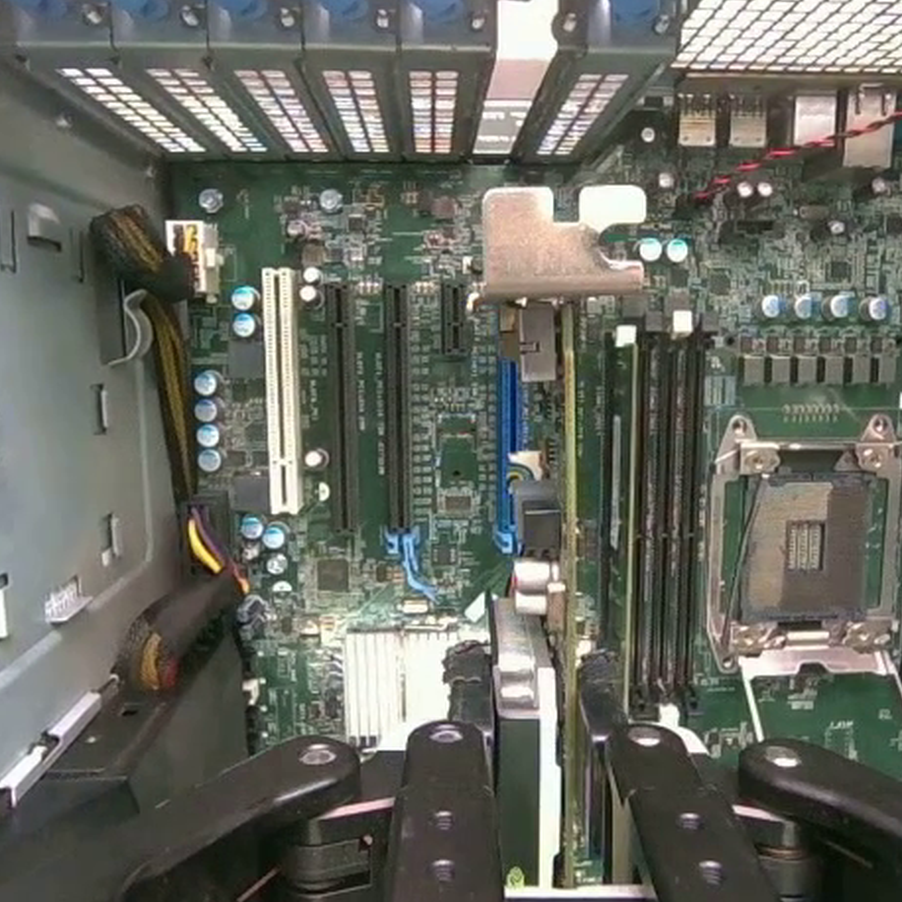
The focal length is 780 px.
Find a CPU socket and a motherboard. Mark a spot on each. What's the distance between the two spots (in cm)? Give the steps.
CPU socket: pixel (804, 522), depth ~ 30.0 cm
Motherboard: pixel (786, 572), depth ~ 30.2 cm
Gap across the image ~ 2.0 cm
Depth gap = 30.2 - 30.0 = 0.2 cm
Distance = sqrt(gap across the image**2 + depth gap**2) = sqrt(2.0**2 + 0.2**2) = 2.0 cm
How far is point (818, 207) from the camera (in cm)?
28.5
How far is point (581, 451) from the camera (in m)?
0.291
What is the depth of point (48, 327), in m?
0.193
